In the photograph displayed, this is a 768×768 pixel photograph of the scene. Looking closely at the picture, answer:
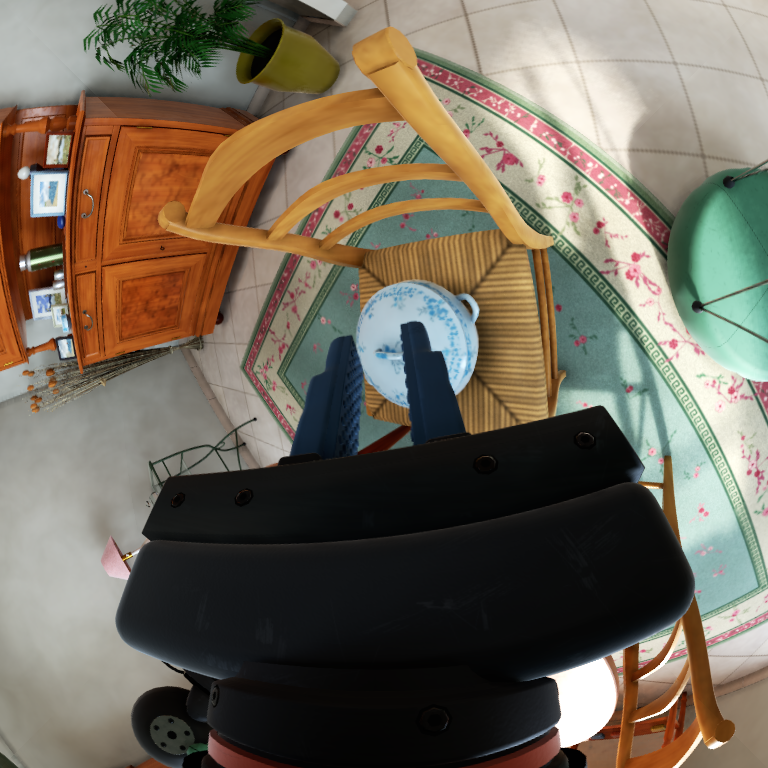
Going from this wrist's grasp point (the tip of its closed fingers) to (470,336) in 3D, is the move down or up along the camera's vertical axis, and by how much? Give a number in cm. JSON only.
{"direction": "up", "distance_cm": 5.6}

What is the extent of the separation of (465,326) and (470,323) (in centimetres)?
1.5

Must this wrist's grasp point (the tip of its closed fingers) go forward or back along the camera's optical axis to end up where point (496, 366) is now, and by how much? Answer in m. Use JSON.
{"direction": "forward", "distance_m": 0.430}

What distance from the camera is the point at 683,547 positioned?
0.746 m

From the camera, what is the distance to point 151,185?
0.916 m

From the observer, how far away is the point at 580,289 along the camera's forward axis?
816 millimetres

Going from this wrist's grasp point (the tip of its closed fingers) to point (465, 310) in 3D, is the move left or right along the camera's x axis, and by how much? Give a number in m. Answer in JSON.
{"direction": "right", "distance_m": 0.128}

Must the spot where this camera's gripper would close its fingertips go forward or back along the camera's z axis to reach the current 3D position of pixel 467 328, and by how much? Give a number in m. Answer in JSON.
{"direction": "forward", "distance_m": 0.340}

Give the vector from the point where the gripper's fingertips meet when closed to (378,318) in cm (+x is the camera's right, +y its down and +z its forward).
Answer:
(-0.7, -8.9, 37.6)

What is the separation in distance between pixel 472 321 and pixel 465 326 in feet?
0.064

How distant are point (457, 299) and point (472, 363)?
0.104 m

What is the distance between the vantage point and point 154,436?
6.242 feet

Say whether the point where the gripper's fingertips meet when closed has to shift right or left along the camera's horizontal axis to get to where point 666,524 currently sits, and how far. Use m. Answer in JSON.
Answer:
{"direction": "right", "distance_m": 0.047}

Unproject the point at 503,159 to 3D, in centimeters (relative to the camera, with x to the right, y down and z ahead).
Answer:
(36.6, -68.7, 81.3)

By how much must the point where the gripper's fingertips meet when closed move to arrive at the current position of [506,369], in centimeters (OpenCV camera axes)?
(22.2, -0.9, 41.9)

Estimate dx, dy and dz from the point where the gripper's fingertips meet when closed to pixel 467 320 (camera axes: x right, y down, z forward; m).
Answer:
(0.130, -0.081, 0.344)

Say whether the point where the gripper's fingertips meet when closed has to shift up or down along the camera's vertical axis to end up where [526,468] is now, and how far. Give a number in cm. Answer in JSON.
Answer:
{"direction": "down", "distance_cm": 3.2}

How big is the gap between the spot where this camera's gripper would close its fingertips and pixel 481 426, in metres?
0.527

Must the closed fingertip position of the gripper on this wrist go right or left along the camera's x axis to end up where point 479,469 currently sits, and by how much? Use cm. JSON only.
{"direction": "right", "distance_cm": 1.9}

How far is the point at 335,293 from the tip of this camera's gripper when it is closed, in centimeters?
127.4
